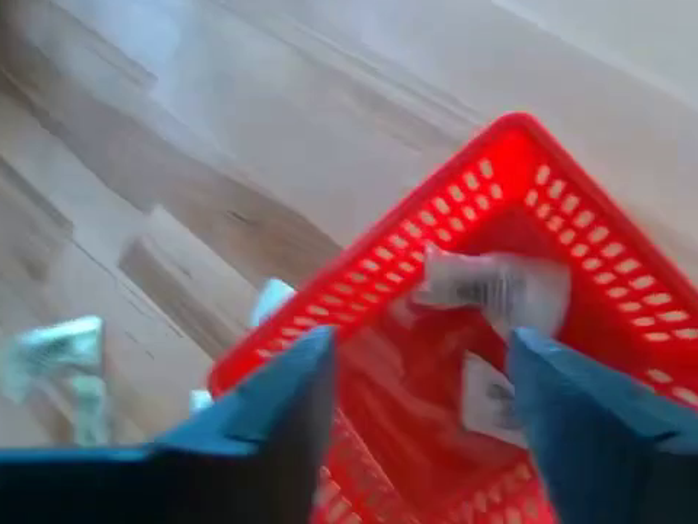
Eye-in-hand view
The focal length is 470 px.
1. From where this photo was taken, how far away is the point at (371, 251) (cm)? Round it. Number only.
17
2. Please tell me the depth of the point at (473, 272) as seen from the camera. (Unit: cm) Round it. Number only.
19
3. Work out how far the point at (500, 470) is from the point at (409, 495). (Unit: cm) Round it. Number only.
4
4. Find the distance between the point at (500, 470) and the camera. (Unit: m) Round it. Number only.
0.19
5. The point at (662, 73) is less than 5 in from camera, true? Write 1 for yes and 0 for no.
0
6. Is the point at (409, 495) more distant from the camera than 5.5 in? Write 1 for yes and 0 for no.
1
